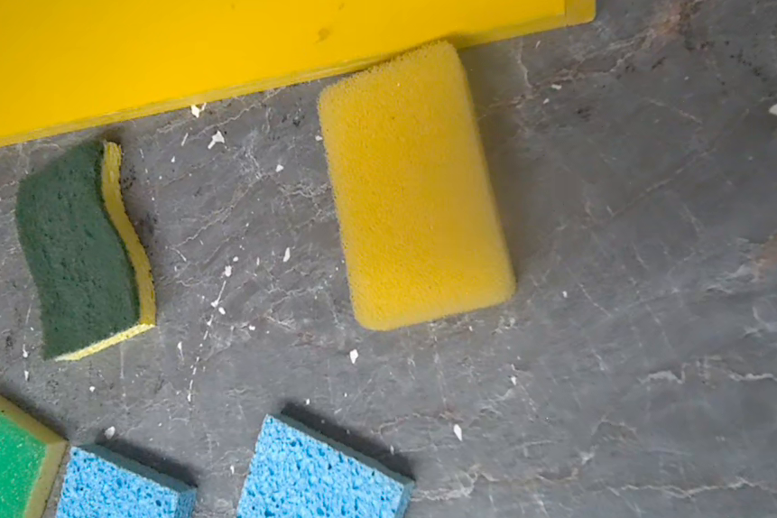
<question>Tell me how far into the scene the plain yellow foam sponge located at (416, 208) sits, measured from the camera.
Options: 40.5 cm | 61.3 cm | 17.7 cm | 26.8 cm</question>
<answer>26.8 cm</answer>
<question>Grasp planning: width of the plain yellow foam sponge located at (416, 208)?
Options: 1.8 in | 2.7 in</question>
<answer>2.7 in</answer>
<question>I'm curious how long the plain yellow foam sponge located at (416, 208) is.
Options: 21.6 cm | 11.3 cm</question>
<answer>11.3 cm</answer>
